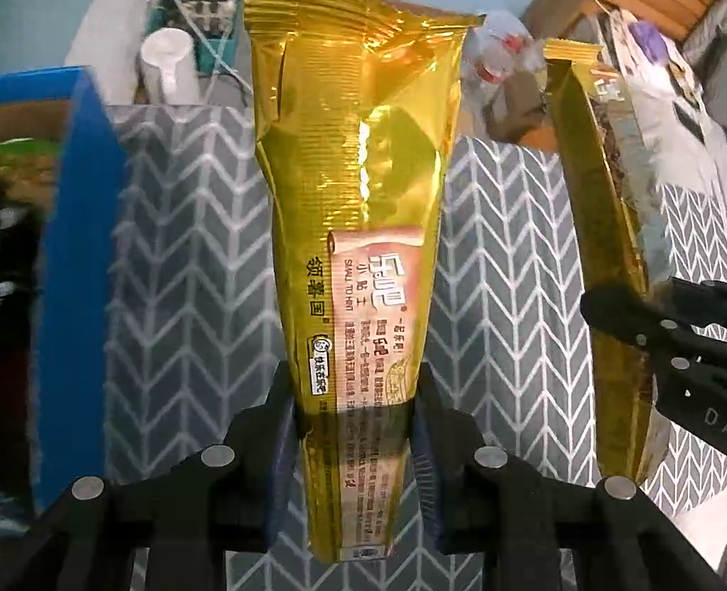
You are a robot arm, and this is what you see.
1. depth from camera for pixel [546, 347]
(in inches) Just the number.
13.5
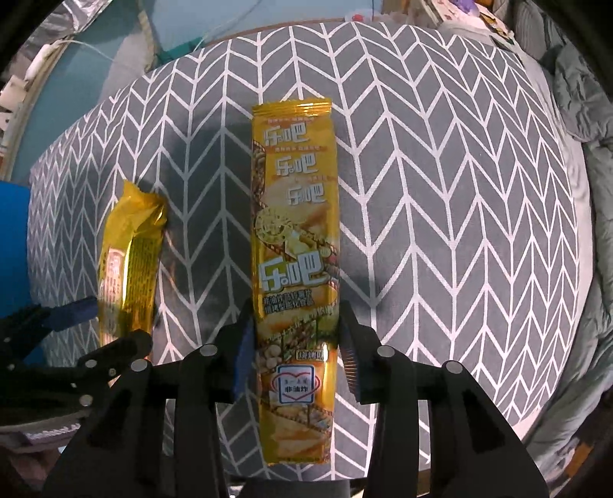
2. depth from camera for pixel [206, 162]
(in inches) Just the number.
5.8
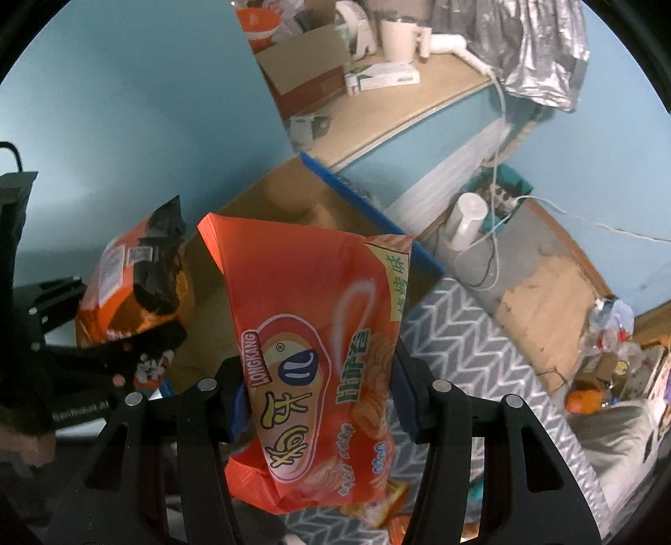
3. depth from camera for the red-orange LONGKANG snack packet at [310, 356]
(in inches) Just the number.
3.8
